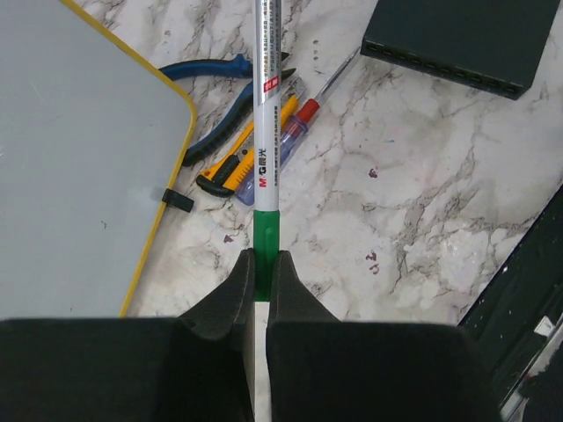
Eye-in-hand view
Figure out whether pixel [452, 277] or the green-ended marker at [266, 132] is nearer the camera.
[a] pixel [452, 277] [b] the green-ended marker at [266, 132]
[b] the green-ended marker at [266, 132]
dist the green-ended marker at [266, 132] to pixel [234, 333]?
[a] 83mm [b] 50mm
[a] 83mm
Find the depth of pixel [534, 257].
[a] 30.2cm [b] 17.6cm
[a] 30.2cm
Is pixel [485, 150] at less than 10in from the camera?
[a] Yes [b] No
[b] No
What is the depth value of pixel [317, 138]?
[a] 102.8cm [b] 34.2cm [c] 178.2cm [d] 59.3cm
[b] 34.2cm
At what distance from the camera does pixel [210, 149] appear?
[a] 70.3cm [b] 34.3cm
[b] 34.3cm
